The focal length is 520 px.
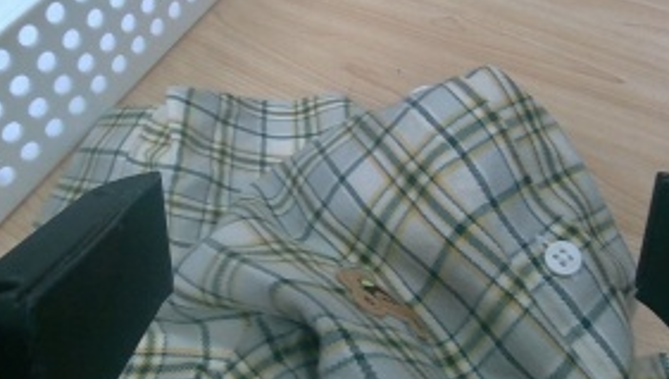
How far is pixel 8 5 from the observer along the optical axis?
31.9 centimetres

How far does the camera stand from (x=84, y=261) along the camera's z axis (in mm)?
67

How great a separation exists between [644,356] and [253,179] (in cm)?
18.0

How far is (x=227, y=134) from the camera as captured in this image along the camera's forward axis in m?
0.247

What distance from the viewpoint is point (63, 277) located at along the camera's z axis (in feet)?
0.207

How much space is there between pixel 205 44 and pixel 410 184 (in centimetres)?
19.0

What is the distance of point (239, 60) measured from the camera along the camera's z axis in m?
0.291

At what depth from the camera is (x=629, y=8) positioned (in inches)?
11.88

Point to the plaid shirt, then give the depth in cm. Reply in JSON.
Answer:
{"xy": [413, 265], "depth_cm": 16.0}

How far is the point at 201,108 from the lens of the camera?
24.0 cm

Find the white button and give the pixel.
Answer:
(565, 256)

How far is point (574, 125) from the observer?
0.863ft

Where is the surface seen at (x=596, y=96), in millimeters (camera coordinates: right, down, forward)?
(142, -50, 271)

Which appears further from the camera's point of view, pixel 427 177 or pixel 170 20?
pixel 170 20

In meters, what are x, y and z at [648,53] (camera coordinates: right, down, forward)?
(0.181, -0.078, 0.284)

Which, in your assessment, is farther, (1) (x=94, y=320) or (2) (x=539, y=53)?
(2) (x=539, y=53)

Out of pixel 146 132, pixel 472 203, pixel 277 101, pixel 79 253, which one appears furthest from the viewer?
pixel 277 101

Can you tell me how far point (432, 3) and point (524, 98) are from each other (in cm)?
16.6

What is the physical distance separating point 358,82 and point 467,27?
0.078 m
